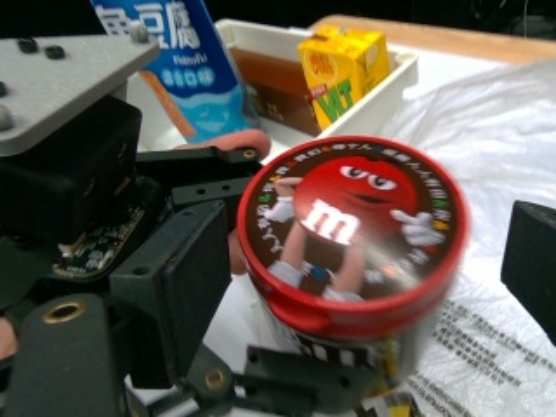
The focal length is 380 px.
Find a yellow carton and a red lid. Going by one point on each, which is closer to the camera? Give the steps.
Yellow carton: pixel (344, 61), depth ≈ 29.3 cm
Red lid: pixel (353, 221), depth ≈ 11.4 cm
Comparison: 11.4 < 29.3
Closer to the camera: red lid
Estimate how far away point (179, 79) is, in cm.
34.3
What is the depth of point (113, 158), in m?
0.13
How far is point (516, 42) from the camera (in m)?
0.48
